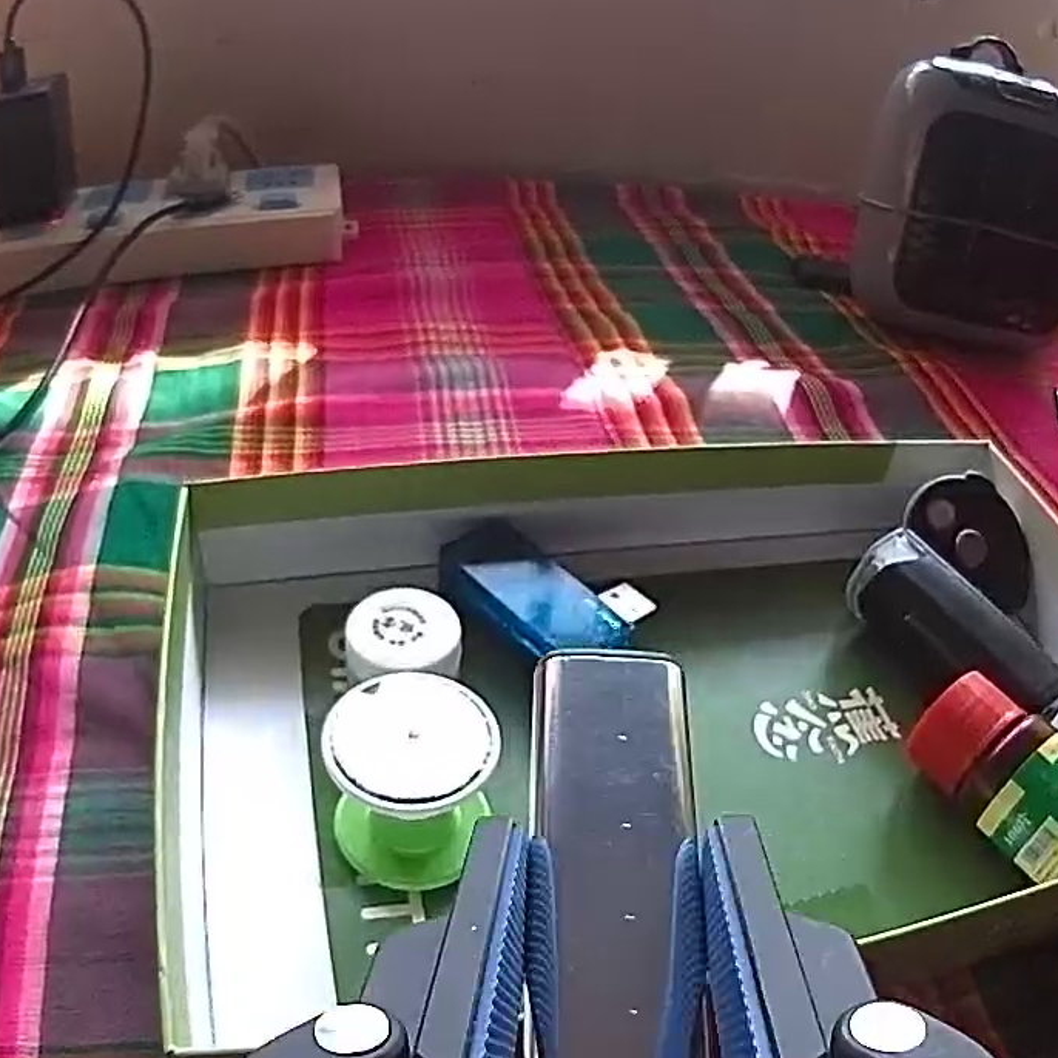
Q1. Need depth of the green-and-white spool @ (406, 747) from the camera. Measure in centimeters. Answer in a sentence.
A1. The estimated depth of the green-and-white spool @ (406, 747) from the camera is 17.6 cm.

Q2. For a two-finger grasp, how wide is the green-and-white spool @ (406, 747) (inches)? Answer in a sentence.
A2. The real width of the green-and-white spool @ (406, 747) is roughly 1.2 in.

